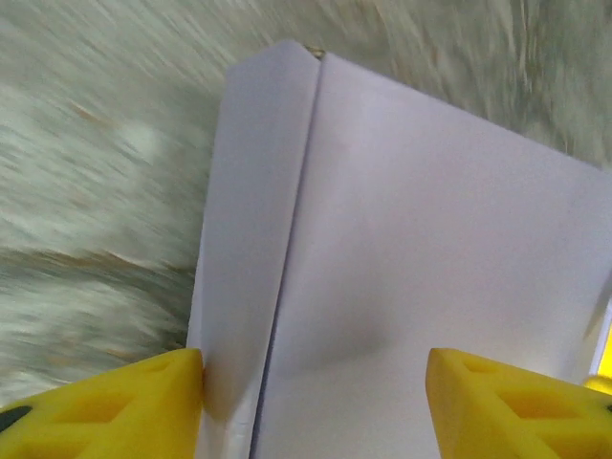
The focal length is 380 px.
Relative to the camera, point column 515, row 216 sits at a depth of 127mm.
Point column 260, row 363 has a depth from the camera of 84mm.
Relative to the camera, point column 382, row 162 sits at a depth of 91mm.
